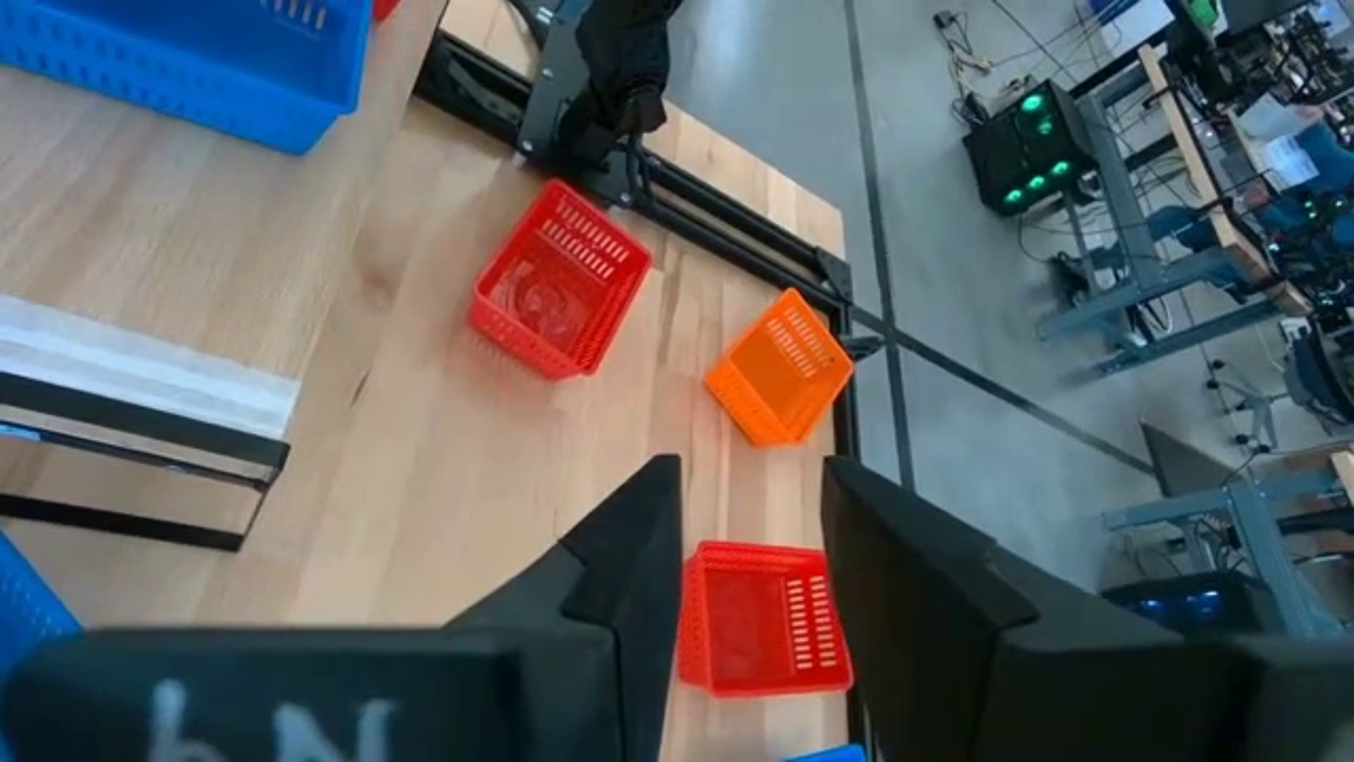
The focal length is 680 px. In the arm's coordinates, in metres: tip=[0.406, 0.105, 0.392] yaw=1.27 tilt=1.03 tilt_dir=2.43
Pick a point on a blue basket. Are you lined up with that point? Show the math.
Blue basket: at (246, 41)
Spot straight below the gripper: (308, 705)
Offset right in the image: about -0.137 m
Offset up in the image: about 0.296 m
Image right, in the arm's axes = (cos(yaw), sin(yaw)) = (cos(1.27), sin(1.27)) = (0.296, 0.955)
Image up, in the arm's axes = (-sin(yaw), cos(yaw)) = (-0.955, 0.296)
Move = offset right * image right + offset up * image up = -0.137 * (0.296, 0.955) + 0.296 * (-0.955, 0.296) = (-0.323, -0.043) m
Goal = tip + move = (0.406, 0.105) + (-0.323, -0.043) = (0.083, 0.062) m
Distance to move = sqrt((-0.323)^2 + (-0.043)^2) = 0.326 m
Lined up (within 0.02 m)? 0.326 >= 0.02, so no
